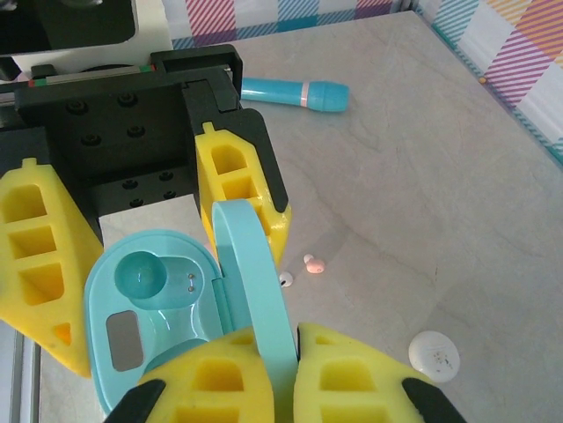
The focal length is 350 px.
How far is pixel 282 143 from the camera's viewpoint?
0.51m

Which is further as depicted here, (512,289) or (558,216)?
(558,216)

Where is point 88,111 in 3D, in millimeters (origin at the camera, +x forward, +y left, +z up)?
(115, 64, 34)

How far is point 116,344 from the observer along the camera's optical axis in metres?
0.09

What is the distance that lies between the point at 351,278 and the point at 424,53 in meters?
0.47

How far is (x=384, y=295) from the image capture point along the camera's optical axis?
1.302 ft

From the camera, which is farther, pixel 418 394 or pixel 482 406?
pixel 482 406

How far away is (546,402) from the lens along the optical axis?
0.34 meters

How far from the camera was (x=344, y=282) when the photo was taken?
0.40 m

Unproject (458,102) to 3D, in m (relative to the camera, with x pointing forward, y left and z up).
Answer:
(0.566, -0.299, 0.181)

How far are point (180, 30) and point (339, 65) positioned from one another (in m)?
0.31

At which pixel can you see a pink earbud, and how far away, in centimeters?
(314, 263), 40.4 centimeters

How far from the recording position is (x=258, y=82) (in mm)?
531

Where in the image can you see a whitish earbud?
(286, 279)

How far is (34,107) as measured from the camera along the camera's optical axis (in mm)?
107

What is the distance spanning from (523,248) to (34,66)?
1.680 ft

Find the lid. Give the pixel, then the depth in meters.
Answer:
(252, 291), 0.072 meters

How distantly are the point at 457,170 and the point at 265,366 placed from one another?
1.660 ft

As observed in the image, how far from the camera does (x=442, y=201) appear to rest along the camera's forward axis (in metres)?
0.47

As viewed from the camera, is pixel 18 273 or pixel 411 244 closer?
pixel 18 273
